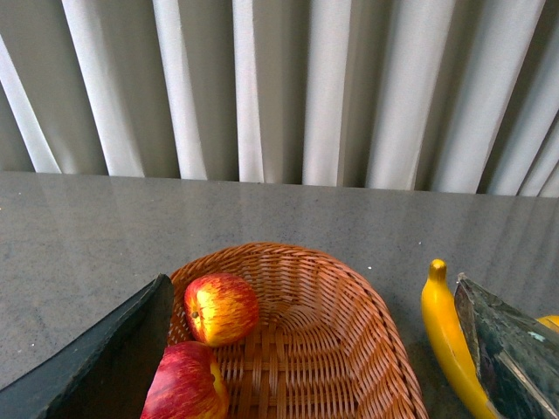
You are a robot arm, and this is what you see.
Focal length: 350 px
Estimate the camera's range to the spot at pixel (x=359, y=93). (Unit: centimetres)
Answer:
roughly 61.1 cm
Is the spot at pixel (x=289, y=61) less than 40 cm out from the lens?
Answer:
no
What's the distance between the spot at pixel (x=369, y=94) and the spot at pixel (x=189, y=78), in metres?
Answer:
roughly 0.314 m
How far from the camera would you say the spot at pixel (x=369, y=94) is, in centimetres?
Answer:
roughly 62.2 cm
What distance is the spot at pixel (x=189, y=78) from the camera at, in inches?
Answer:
roughly 23.2 in
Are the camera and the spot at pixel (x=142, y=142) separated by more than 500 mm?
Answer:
yes
